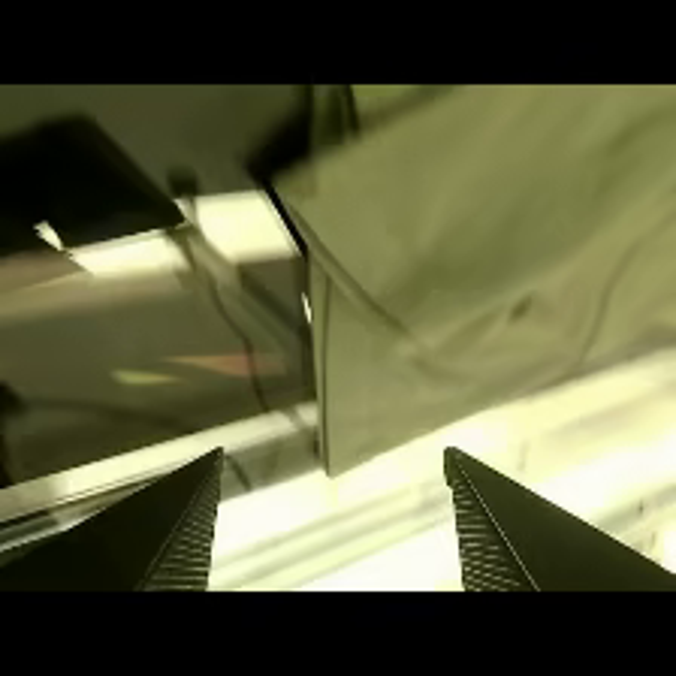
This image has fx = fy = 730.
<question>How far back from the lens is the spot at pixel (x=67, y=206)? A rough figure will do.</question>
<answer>~8 in</answer>
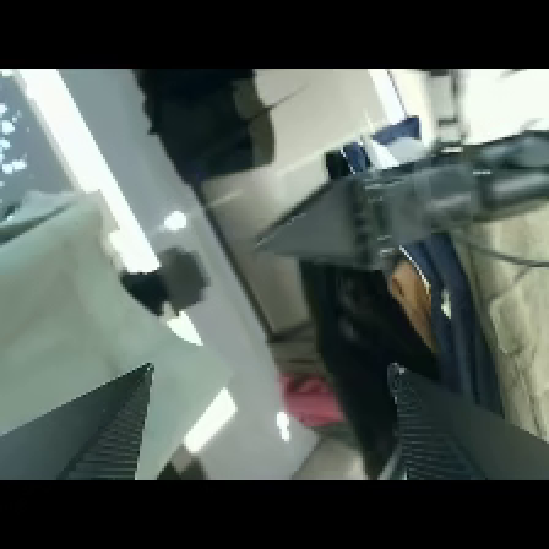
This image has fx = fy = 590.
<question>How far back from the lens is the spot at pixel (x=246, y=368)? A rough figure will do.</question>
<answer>~18 in</answer>
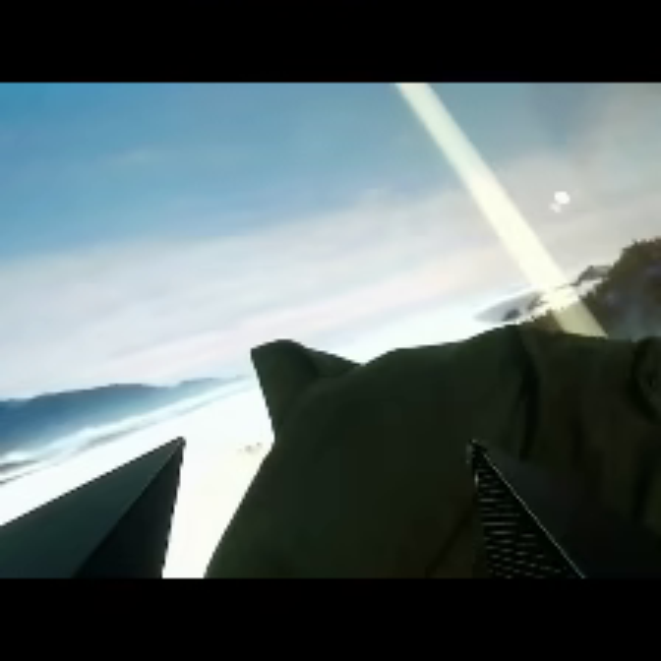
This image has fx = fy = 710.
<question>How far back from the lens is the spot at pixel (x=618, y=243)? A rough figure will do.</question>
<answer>~25 in</answer>
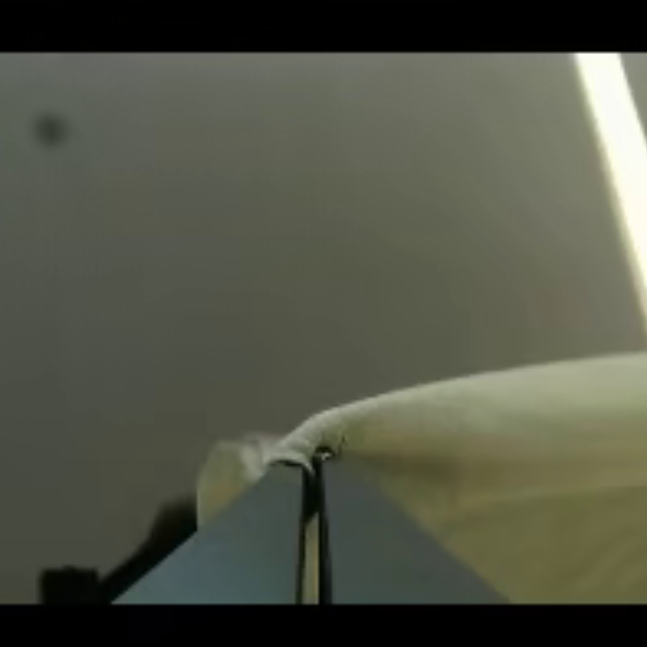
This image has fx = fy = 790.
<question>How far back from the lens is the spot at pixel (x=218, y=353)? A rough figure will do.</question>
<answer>~14 in</answer>
